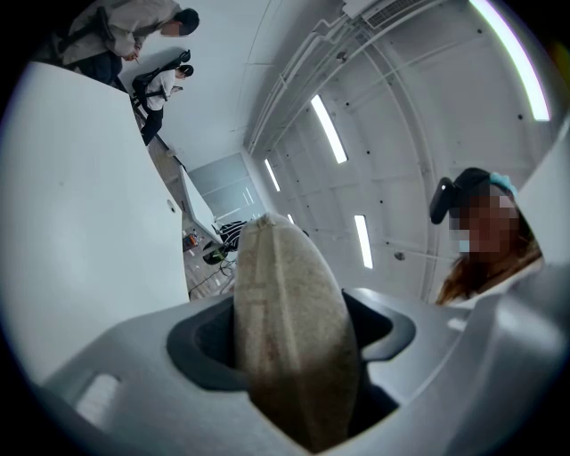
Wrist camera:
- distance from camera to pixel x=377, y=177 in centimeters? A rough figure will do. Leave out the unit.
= 229
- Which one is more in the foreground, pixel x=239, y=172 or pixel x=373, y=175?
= pixel x=373, y=175
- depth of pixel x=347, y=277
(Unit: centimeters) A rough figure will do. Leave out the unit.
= 420
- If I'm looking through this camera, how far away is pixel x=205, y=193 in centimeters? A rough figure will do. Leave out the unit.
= 426
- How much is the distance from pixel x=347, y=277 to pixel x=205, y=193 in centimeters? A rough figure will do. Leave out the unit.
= 580
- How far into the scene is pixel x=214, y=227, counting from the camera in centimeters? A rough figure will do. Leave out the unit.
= 127
